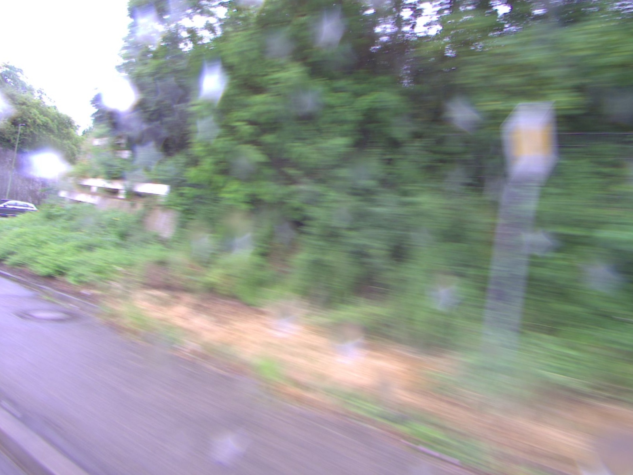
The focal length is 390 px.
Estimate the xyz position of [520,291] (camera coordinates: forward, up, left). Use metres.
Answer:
(5.01, -0.68, -2.64)

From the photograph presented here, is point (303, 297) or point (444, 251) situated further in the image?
point (303, 297)

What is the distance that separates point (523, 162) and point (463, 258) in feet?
5.81

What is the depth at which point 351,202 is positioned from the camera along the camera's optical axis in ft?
20.5

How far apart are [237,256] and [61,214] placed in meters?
9.01

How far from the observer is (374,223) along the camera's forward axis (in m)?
6.45

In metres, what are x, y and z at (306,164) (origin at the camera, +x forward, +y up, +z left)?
(7.48, 1.33, 0.18)

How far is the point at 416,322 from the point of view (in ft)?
14.9

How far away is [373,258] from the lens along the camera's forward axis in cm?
580

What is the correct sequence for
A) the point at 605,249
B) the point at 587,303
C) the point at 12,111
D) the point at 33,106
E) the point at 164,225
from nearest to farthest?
the point at 587,303 < the point at 605,249 < the point at 164,225 < the point at 12,111 < the point at 33,106

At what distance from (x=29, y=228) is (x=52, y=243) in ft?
8.80

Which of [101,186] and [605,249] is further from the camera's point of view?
[101,186]

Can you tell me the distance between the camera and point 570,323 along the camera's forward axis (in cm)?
444

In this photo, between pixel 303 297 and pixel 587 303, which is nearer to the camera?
pixel 587 303

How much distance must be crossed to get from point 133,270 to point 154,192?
13.7 ft

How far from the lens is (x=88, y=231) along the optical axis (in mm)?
10636

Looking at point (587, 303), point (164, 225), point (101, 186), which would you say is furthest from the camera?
point (101, 186)

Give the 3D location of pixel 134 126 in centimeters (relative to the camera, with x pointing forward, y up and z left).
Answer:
(1492, 401, 684)

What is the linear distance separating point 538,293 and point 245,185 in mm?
5429

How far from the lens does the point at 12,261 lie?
8.50 metres

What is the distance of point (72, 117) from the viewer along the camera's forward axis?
42164 mm

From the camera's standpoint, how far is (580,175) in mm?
5014

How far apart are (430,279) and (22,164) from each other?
1790 inches
